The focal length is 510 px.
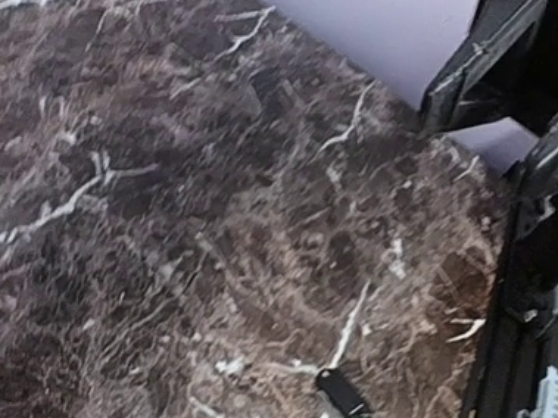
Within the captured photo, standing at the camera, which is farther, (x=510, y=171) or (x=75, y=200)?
(x=510, y=171)

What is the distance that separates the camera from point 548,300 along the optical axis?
1.564 ft

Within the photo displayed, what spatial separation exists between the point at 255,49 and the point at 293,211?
23.8 cm

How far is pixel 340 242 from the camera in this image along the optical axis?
429 mm

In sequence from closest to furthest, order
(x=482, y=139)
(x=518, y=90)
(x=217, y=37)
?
(x=518, y=90)
(x=217, y=37)
(x=482, y=139)

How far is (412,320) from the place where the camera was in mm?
404

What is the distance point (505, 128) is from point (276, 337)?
493mm

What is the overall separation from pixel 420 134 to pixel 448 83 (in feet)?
1.581

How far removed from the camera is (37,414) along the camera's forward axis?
0.246 metres

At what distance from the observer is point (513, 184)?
64.9cm

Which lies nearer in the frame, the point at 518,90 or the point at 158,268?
the point at 518,90

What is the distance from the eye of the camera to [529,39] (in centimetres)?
16.7

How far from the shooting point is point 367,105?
591 millimetres

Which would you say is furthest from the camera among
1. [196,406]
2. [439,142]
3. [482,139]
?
[482,139]

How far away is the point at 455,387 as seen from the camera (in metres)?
0.376

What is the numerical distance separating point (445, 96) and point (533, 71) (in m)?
0.069

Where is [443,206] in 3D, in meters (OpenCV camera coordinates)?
(0.178, -0.002, 0.525)

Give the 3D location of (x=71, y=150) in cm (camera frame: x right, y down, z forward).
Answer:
(-16.2, -4.4, 36.9)

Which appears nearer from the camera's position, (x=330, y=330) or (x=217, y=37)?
(x=330, y=330)

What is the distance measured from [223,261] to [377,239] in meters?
0.154

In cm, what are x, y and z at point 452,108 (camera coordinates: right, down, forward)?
(5.5, -3.2, 15.1)

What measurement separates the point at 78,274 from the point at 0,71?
21.1cm

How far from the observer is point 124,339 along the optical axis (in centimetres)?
29.8
